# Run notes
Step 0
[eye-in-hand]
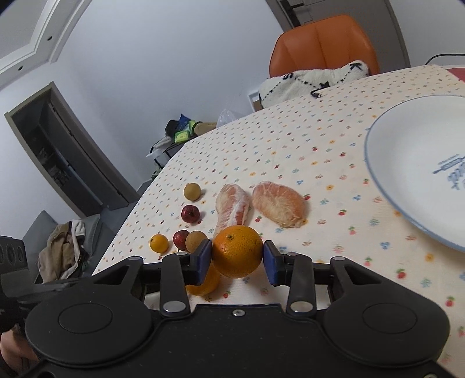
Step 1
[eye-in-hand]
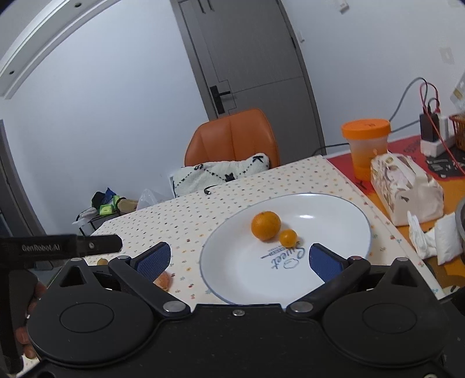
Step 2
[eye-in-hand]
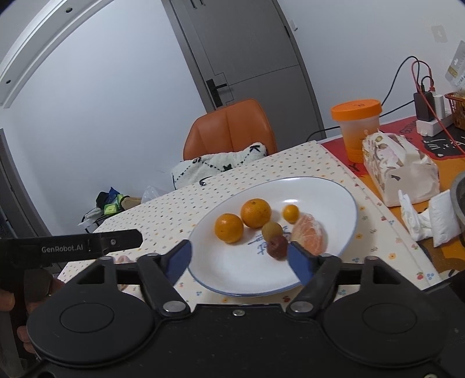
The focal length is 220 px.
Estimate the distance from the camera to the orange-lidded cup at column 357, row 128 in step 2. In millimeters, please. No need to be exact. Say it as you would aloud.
Three hundred twenty-six millimetres
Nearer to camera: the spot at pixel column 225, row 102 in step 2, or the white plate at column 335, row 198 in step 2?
The white plate at column 335, row 198 in step 2
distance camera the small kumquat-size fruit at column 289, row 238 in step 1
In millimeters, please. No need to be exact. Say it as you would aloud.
Two hundred sixty millimetres
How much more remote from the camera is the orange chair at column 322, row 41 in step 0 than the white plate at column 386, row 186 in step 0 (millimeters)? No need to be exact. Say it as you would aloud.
Five hundred thirty-eight millimetres
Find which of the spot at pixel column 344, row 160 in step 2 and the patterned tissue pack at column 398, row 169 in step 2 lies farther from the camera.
The spot at pixel column 344, row 160 in step 2
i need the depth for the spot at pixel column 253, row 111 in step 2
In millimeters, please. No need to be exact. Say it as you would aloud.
Eight hundred eighty-five millimetres
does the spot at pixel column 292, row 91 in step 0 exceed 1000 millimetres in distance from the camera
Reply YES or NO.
NO
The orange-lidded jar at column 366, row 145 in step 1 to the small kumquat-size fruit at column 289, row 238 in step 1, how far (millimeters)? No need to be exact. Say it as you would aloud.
Two hundred twenty-nine millimetres
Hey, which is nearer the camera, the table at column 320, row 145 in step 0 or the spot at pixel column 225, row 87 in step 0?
The table at column 320, row 145 in step 0
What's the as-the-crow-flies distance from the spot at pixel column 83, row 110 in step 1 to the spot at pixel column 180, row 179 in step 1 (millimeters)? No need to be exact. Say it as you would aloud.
One thousand four hundred eighty-seven millimetres
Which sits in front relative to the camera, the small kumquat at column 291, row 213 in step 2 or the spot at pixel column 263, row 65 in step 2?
The small kumquat at column 291, row 213 in step 2
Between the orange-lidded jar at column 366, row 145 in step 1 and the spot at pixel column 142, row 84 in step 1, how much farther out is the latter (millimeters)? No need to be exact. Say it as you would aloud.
One thousand one hundred seventy-seven millimetres
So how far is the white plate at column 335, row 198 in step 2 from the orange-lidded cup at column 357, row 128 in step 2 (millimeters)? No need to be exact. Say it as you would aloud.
One hundred sixty-nine millimetres
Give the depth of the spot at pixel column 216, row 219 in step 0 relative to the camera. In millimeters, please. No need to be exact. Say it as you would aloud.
Two hundred sixty-four millimetres
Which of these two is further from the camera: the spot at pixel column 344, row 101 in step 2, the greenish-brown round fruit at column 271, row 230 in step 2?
The spot at pixel column 344, row 101 in step 2
